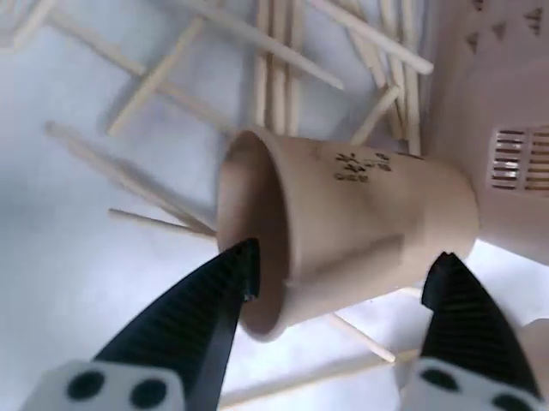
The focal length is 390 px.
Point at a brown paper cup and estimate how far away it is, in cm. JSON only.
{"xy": [352, 222], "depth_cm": 12.1}
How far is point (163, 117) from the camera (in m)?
0.178
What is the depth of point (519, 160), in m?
0.136
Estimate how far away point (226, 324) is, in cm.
10.5
